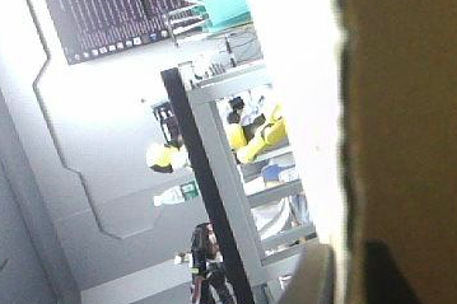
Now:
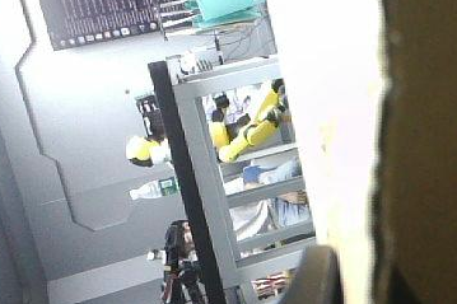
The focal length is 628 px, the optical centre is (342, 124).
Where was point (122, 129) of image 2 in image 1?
[142, 137]
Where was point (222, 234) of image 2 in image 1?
[245, 234]
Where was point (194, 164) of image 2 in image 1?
[212, 167]
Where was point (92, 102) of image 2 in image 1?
[110, 113]
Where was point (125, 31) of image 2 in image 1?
[137, 40]
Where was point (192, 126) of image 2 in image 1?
[208, 130]
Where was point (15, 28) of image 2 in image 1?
[30, 47]
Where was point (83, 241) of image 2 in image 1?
[111, 249]
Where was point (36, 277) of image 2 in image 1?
[68, 288]
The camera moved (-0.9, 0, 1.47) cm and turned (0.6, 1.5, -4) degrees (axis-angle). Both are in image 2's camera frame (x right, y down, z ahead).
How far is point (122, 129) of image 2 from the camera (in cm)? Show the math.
Match in image 1: (142, 137)
Lens distortion: small
With the camera's turn undone = (142, 137) rotated by (-0.6, -1.5, 4) degrees = (123, 129)
Shift in x = 123 - 122 = 1 px, too small to triangulate
Estimated depth ≈ 510.4 cm
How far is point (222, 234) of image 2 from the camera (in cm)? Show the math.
Match in image 1: (245, 234)
Lens distortion: small
With the camera's turn undone = (245, 234) rotated by (-0.6, -1.5, 4) degrees = (220, 234)
Shift in x = 220 - 222 = -2 px, too small to triangulate
Estimated depth ≈ 207.3 cm
